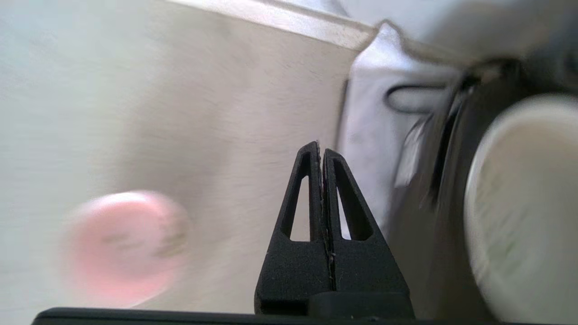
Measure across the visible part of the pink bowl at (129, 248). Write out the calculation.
Actual size ≈ 13.2 cm
Endpoints: (66, 246), (182, 250)
Size in pixels = √((182 - 66)² + (250 - 246)²) = 116 px
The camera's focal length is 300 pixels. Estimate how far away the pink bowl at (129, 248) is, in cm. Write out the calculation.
Distance = focal length · actual size / size in pixels = 300 · 13.2 / 116 = 34.1 cm
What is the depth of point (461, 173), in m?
0.272
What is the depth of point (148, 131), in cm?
38.3
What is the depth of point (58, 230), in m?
0.344
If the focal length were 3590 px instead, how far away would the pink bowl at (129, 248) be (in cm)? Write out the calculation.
Distance = focal length · actual size / size in pixels = 3590 · 13.2 / 116 = 408.5 cm
